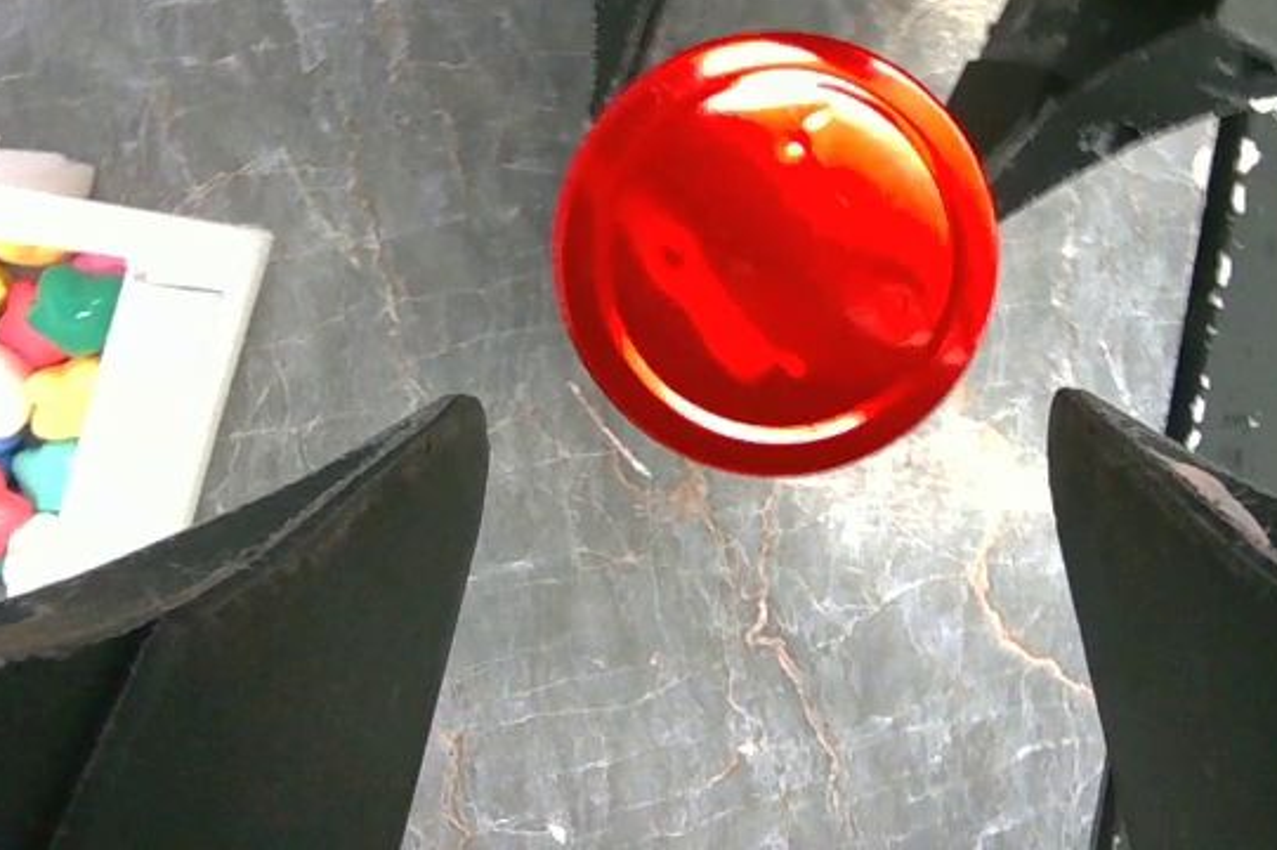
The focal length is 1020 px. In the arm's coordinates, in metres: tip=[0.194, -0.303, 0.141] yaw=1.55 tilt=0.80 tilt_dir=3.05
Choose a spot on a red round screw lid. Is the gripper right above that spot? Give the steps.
Red round screw lid: at (777, 211)
Where the gripper would land: (762, 413)
Gap right in the picture ≈ 0.001 m
Gap up in the picture ≈ 0.030 m
Picture right, in the arm's axes = (cos(yaw), sin(yaw)) = (cos(1.55), sin(1.55)) = (0.021, 1.000)
Picture up, in the arm's axes = (-sin(yaw), cos(yaw)) = (-1.000, 0.021)
Move = gap right × picture right + gap up × picture up = 0.001 × (0.021, 1.000) + 0.030 × (-1.000, 0.021) = (-0.030, 0.002) m
Goal = tip + move = (0.194, -0.303) + (-0.030, 0.002) = (0.164, -0.301) m
Distance to move = √((-0.030)² + 0.002²) = 0.030 m
Lined up (within 0.02 m)? 0.030 ≥ 0.02, so no
